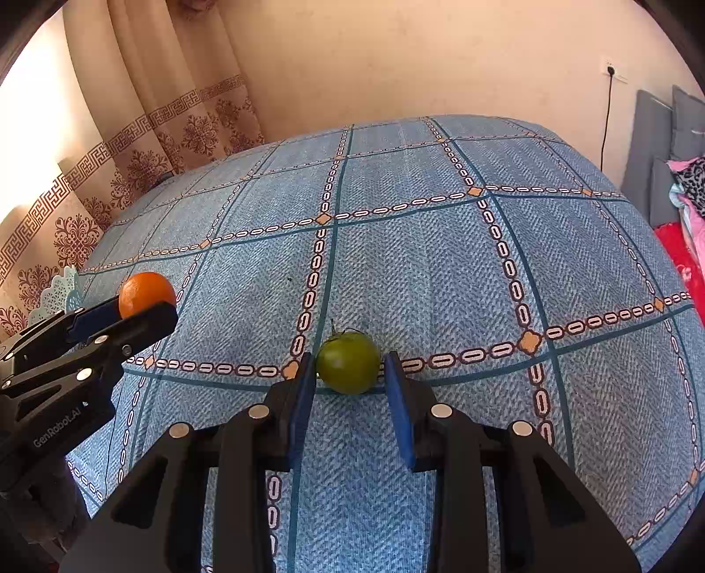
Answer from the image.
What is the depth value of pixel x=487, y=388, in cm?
11.0 cm
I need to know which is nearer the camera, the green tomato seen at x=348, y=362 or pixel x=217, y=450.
pixel x=217, y=450
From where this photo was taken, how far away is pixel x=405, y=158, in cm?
26.1 cm
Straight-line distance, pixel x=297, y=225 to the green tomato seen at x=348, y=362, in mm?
151 mm
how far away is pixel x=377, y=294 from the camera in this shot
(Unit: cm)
16.2 cm
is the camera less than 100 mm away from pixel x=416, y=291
no
